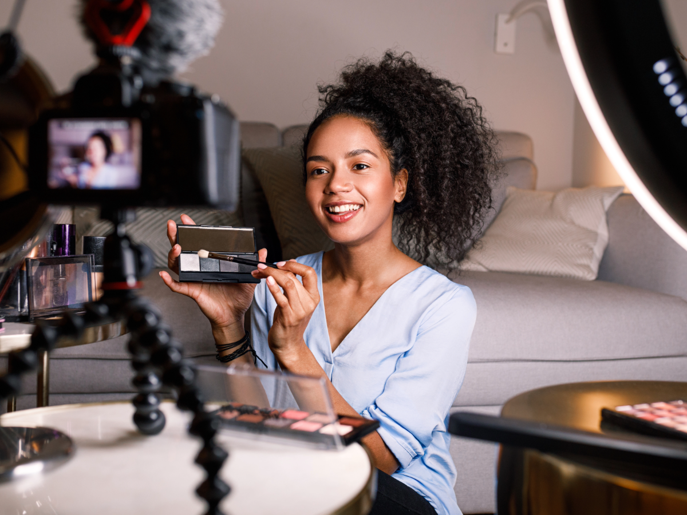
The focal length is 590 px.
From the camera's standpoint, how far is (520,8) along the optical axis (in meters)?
2.58

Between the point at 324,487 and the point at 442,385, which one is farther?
the point at 442,385

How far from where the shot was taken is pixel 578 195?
199 centimetres

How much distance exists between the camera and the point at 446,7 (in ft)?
8.54

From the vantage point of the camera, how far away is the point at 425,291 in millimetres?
1178

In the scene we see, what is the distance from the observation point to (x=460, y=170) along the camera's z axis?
1418 millimetres

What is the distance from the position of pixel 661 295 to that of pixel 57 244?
1543 millimetres

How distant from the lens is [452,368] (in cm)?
104

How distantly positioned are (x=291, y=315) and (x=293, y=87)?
1.75 metres

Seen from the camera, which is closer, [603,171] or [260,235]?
[260,235]

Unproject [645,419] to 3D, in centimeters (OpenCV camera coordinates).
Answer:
(28, 15, 54)

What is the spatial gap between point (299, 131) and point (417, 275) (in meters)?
1.09

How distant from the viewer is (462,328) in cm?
109

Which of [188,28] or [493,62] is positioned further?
[493,62]

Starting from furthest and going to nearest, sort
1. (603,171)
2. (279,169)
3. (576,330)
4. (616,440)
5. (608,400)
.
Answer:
(603,171) > (279,169) > (576,330) > (608,400) > (616,440)

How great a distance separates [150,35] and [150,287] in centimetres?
125

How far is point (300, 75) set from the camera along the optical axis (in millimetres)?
2510

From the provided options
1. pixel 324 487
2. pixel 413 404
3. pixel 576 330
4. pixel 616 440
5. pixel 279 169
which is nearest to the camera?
pixel 616 440

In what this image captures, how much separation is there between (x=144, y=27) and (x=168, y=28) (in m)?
0.02

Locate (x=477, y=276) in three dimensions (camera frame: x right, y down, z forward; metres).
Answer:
(0.41, 0.06, 1.81)

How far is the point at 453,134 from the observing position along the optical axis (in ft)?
4.56

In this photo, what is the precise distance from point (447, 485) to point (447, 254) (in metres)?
0.70

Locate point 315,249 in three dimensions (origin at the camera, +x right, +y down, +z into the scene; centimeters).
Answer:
(-8, -2, 179)
